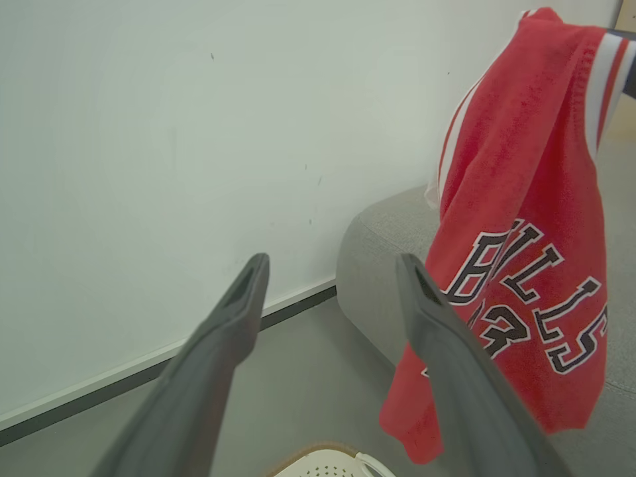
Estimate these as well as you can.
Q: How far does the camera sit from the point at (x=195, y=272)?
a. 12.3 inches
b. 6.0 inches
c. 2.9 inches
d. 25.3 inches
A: d. 25.3 inches
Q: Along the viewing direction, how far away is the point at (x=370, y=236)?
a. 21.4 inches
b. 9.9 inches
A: a. 21.4 inches
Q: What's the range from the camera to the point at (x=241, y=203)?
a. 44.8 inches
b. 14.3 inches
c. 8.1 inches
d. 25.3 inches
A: d. 25.3 inches
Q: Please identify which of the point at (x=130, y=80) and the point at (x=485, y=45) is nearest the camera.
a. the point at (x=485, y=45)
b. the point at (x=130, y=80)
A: b. the point at (x=130, y=80)
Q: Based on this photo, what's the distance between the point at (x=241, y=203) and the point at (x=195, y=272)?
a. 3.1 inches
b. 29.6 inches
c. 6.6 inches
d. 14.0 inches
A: c. 6.6 inches
